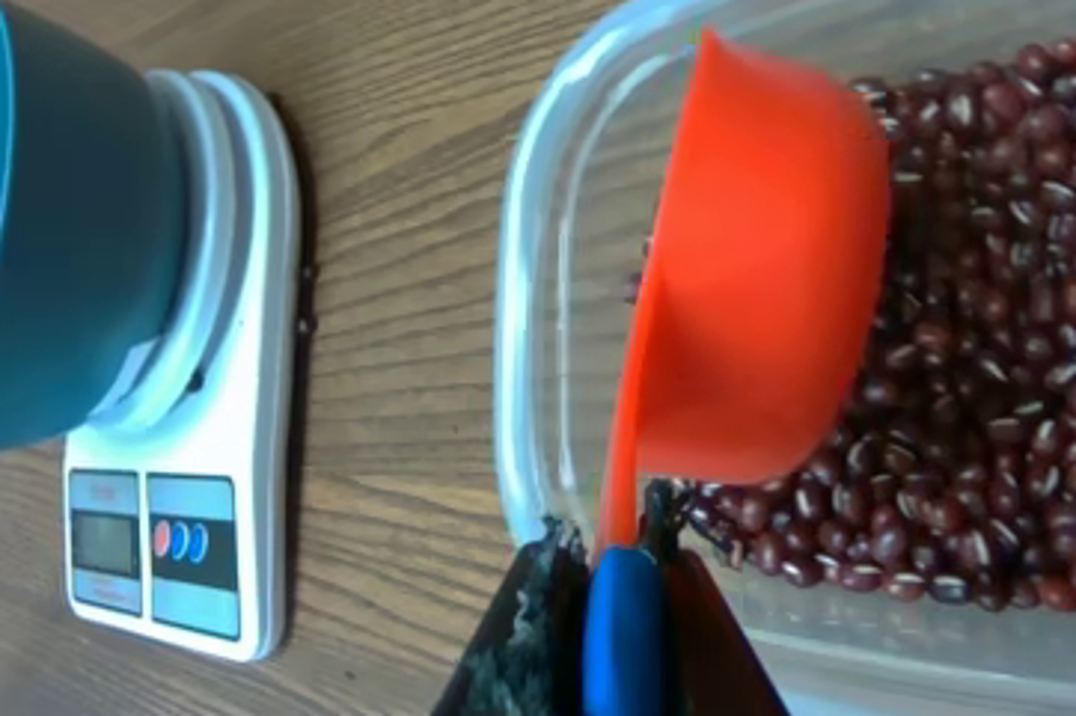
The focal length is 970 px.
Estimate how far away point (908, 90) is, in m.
0.177
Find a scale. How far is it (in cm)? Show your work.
Location: (176, 450)
Endpoints: (169, 643), (194, 73)
Apparent size = sqrt((194 - 169)^2 + (643 - 73)^2) = 571 px
True size: about 21.1 cm
Depth = focal length * true size / apparent size = 970 * 21.1 / 571 = 35.8 cm
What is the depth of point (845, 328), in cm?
12.0
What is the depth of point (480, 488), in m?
0.282
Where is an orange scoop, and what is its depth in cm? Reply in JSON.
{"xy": [777, 191], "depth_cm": 11.5}
